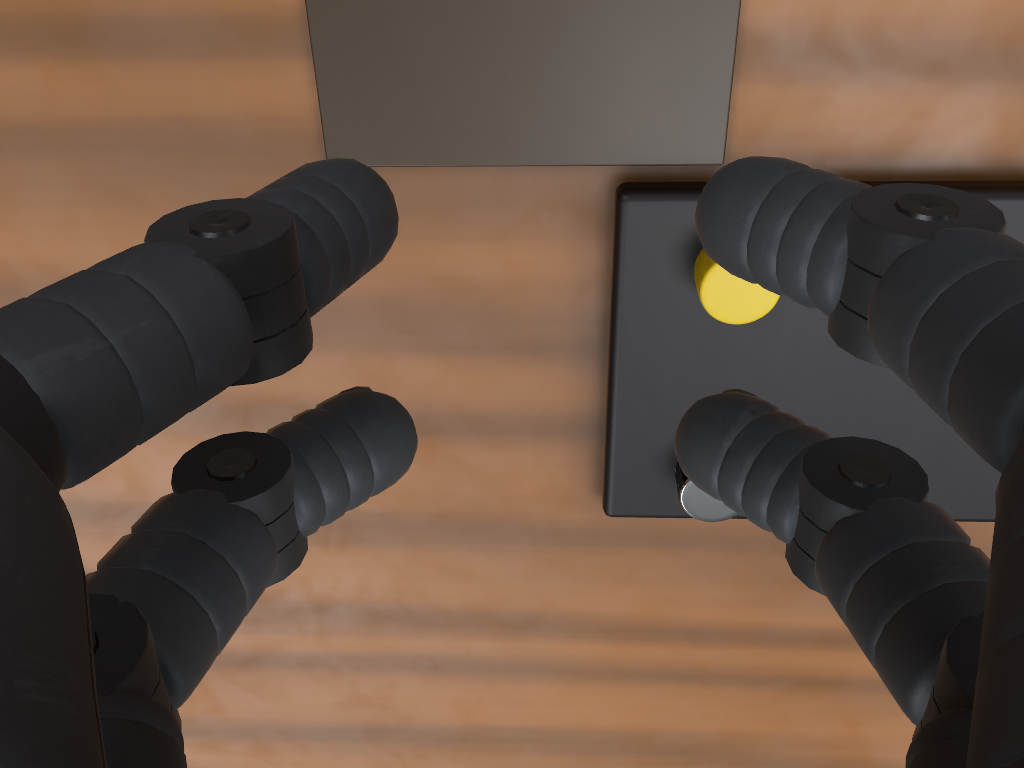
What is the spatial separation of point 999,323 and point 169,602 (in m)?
0.092

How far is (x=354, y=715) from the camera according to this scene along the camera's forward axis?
1.550 ft

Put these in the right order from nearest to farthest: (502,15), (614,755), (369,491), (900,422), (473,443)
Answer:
(369,491) → (502,15) → (900,422) → (473,443) → (614,755)

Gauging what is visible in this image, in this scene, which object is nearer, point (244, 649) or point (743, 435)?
point (743, 435)

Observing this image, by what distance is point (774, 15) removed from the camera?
0.282 metres

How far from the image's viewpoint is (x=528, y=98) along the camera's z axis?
0.295m

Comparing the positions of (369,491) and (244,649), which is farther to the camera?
(244,649)

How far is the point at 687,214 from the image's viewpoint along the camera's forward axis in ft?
1.000

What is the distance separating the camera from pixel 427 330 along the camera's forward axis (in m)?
0.347

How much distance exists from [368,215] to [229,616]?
5.2 centimetres

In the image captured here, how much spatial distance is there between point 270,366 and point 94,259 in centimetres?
26.4

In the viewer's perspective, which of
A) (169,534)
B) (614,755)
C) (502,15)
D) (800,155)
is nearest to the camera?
(169,534)

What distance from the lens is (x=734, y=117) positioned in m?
0.299

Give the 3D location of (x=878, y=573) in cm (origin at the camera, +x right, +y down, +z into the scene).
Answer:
(4.3, 2.2, 11.1)

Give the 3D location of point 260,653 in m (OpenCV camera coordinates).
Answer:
(-0.120, 0.129, 0.450)

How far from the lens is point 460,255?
1.082 feet

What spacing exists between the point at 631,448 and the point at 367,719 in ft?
0.720

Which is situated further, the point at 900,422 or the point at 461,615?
the point at 461,615

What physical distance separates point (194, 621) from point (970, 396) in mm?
86

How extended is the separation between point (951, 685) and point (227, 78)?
0.904 ft

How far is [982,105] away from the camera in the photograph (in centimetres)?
29.4

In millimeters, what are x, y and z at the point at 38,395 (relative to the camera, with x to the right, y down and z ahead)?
(-41, 1, 83)

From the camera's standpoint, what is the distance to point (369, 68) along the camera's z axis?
29.2cm
